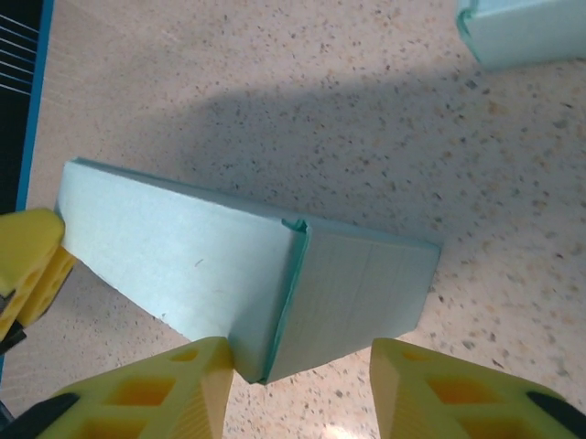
Estimate how far the box at (201, 265) lies from point (84, 330) in the physical scene. (in inches) Spell it out. -> fourteen inches
From the camera's viewpoint, is point (238, 172) closer in than the box at (201, 265)? Write 1 for yes and 0 for no. -> 0
How far away from the viewer does point (48, 331) sit? (in inches) Spell it out. -> seventeen inches
